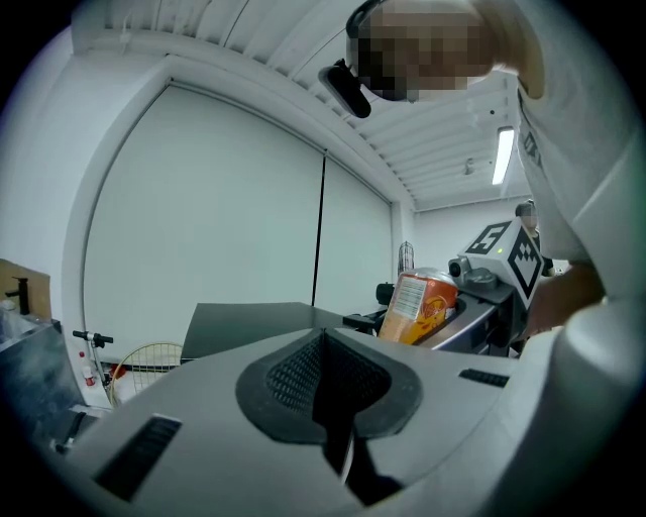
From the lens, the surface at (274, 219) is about 1.16 m away.
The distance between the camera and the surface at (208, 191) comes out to 0.83 m.
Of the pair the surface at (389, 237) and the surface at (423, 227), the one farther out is the surface at (423, 227).
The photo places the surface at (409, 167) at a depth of 1.96 m.
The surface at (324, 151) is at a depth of 1.48 m.
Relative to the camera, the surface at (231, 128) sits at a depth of 0.88 m.
